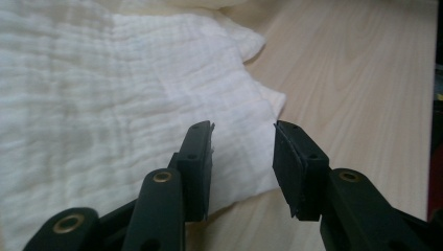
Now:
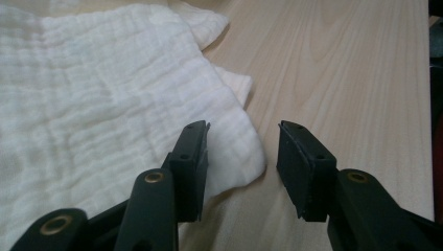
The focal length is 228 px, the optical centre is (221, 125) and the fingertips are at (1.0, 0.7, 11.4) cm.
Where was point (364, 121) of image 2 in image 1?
[375, 147]
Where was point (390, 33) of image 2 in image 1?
[401, 77]
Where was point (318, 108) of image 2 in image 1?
[337, 130]
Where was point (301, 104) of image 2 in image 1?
[323, 125]
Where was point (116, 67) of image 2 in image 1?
[171, 67]
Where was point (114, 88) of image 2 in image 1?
[167, 85]
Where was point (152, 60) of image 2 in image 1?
[202, 66]
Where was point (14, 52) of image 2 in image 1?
[91, 42]
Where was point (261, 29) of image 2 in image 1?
[293, 54]
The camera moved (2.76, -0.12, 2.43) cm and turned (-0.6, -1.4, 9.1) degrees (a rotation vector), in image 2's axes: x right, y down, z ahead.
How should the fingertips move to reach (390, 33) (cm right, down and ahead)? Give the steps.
Match in image 1: (401, 77)
Lens distortion: small, but the point shifts too little to triangulate reliably
Depth ≈ 17.6 cm
Right of the camera ≈ 13.2 cm
Down from the camera ≈ -7.2 cm
Offset = (right, down, depth) − fingertips = (13.2, -7.2, 17.6) − (1.0, 0.7, 11.4) = (12.2, -7.9, 6.2) cm
If I closed now, would that point be between the fingertips? no
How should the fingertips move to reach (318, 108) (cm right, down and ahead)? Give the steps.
Match in image 1: (337, 130)
Lens distortion: small
With the camera's turn undone = (337, 130) rotated by (0.6, 1.4, -9.1) degrees = (343, 109)
Shift in x = 343 − 318 = 25 px
Pixels from centre = 343 − 221 = 122 px
Depth = (focal length × move right − pixels from centre × move ahead) ÷ shift = (228 × 2.76 − 122 × 2.43) ÷ 25 = (629.28 − 296.46) ÷ 25 = 332.82 ÷ 25 = 13.3 cm
Right of the camera = (x − centre x) × depth ÷ focal length = (318 − 221) × 13.3 ÷ 228 = 5.7 cm
Down from the camera = (y − centre y) × depth ÷ focal length = (108 − 125) × 13.3 ÷ 228 = -1.0 cm
Offset = (right, down, depth) − fingertips = (5.7, -1.0, 13.3) − (1.0, 0.7, 11.4) = (4.7, -1.7, 1.9) cm
If I closed now, would that point be between the fingertips? no
